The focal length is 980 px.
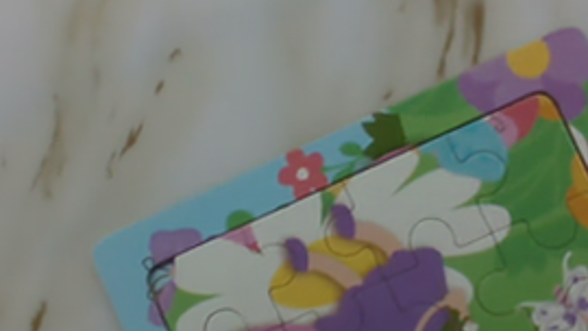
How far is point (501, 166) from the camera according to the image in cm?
26.6

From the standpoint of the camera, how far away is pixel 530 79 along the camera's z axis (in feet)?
0.875

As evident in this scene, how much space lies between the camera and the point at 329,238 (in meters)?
0.270

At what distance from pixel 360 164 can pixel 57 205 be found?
8.8cm

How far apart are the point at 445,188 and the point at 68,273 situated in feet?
0.360

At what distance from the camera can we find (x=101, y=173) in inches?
11.09

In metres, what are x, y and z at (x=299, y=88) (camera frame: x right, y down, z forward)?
(0.002, -0.022, 0.277)

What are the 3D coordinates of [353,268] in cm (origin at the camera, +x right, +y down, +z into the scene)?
(1.6, 2.8, 26.9)

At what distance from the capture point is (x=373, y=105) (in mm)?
276

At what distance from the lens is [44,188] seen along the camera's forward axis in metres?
0.283

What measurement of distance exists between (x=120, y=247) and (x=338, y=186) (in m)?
0.064

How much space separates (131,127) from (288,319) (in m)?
0.071

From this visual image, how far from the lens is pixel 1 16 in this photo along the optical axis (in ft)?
0.938

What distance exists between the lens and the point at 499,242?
266 millimetres

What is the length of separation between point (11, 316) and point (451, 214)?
12.9 centimetres

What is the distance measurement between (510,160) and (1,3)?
0.152 meters

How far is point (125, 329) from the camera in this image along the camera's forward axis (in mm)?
275

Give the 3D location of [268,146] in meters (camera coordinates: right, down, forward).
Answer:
(-0.007, -0.005, 0.278)
